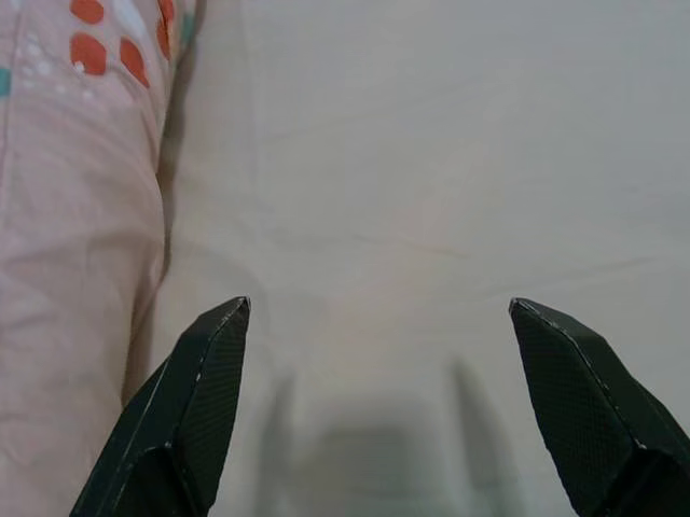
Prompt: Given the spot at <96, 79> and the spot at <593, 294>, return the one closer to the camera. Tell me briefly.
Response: The spot at <593, 294>, I think.

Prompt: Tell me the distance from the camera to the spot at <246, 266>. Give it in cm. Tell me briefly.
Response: The spot at <246, 266> sits about 25.2 centimeters away.

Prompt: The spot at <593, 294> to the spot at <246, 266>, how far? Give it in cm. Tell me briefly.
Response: Looks like 17.6 centimeters.

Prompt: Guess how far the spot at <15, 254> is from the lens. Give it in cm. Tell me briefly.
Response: Close to 18.8 centimeters.

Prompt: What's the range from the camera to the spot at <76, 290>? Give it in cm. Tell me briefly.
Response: 21.0 centimeters from the camera.

